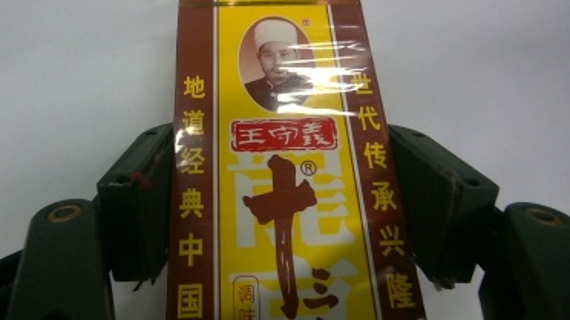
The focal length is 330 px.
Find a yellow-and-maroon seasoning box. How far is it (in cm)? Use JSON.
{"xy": [288, 250], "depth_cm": 7.2}
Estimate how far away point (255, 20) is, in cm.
9.3
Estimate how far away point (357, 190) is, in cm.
7.8
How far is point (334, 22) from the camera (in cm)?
9.3
